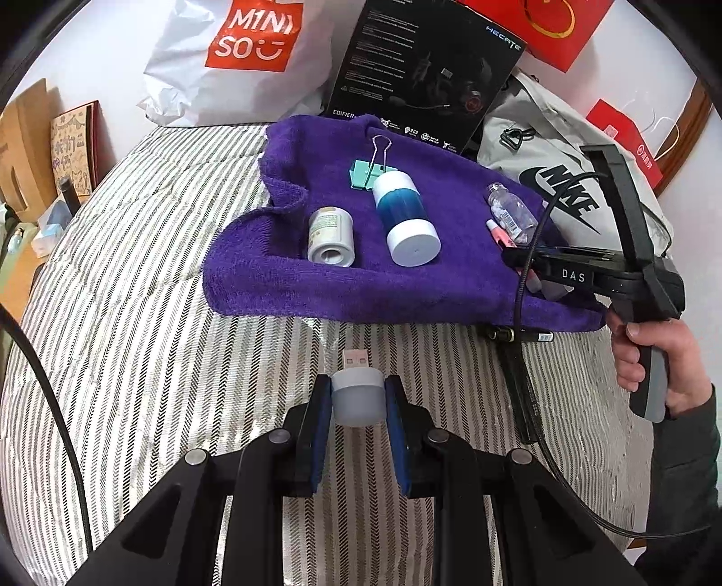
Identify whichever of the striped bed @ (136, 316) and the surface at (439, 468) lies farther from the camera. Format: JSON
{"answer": "striped bed @ (136, 316)"}
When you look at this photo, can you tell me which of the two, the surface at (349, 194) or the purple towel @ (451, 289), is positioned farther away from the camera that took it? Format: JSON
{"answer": "surface at (349, 194)"}
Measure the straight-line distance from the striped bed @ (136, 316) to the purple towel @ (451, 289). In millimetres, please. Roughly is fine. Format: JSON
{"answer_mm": 191}
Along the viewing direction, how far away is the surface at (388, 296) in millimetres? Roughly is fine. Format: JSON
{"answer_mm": 148}
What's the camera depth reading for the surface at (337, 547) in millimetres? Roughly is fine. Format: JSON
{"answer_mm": 99}
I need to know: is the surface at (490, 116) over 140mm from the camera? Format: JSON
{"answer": true}
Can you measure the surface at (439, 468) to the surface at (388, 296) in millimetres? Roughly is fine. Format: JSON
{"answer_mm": 97}
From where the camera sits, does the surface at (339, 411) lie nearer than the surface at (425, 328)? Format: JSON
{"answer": true}
